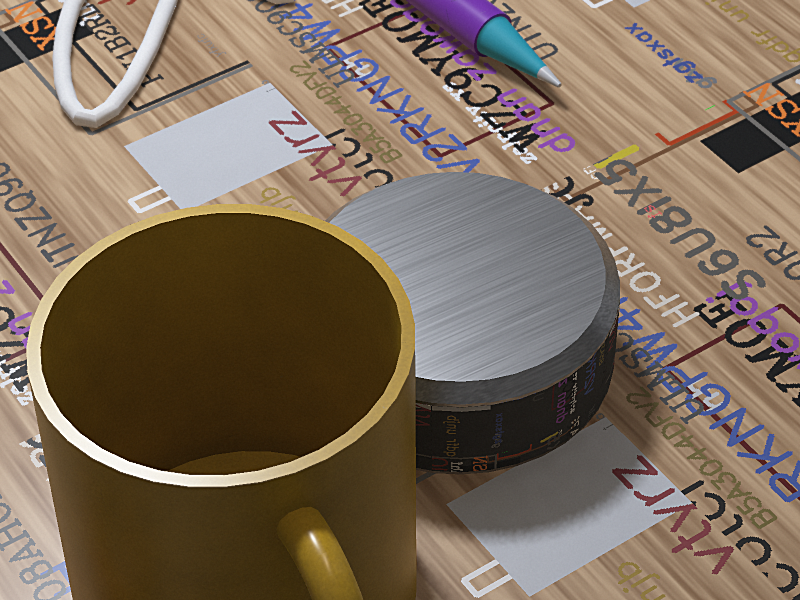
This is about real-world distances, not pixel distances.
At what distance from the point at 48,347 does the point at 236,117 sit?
19.2 centimetres

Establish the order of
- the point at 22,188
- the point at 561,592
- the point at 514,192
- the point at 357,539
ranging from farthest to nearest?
1. the point at 22,188
2. the point at 514,192
3. the point at 561,592
4. the point at 357,539

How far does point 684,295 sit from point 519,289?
2.67 inches

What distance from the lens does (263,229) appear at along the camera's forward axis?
1.618ft

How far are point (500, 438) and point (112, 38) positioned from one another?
21.7cm

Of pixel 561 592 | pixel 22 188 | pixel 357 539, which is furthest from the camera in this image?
pixel 22 188

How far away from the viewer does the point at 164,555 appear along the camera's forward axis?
452 mm

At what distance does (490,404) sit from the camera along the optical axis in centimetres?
52.7

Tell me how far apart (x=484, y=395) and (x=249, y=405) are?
6.0 centimetres

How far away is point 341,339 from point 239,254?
3.2cm

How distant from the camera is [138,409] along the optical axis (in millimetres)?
524

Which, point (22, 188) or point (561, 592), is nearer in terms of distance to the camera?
point (561, 592)

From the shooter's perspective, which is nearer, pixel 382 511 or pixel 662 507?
pixel 382 511

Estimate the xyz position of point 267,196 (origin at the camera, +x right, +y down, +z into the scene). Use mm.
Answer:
(-39, -30, 625)

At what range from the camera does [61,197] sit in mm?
625

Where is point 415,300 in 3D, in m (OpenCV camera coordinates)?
(0.004, 0.000, 0.545)

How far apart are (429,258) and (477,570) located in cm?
8.3

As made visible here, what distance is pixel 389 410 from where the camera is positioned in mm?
449

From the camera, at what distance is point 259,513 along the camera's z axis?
44.2 cm

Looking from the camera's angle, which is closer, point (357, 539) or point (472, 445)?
point (357, 539)

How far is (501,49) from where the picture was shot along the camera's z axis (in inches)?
25.80

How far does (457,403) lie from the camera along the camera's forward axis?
52.6cm

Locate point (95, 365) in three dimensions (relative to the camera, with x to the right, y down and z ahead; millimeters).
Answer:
(-72, 15, 501)
